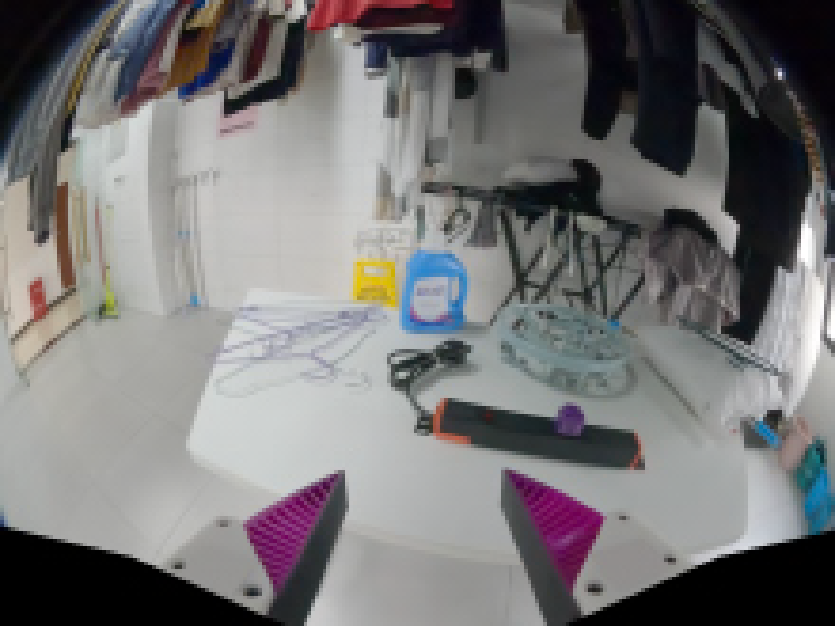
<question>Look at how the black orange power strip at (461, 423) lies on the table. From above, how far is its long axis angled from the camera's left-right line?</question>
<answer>15 deg</answer>
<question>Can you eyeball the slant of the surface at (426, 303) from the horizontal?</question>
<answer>90 deg</answer>
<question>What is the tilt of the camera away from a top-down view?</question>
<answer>67 deg</answer>
